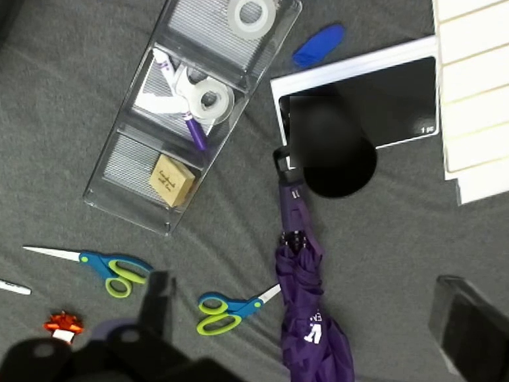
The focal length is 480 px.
> If things can only be pushed rightward in the camera's view, which of the small wooden block at (173, 178) or the purple umbrella at (313, 340) should be pushed to widen the gap between them?
the purple umbrella
> In photo terms, if a rope tied to the purple marker at (161, 58) is pulled leftwards, does the purple marker at (161, 58) move away from the centre or toward the centre?
away from the centre
> With pixel x growing to the right, is the x of the small wooden block at (173, 178) minus the x of the purple umbrella at (313, 340) negative or positive?
negative
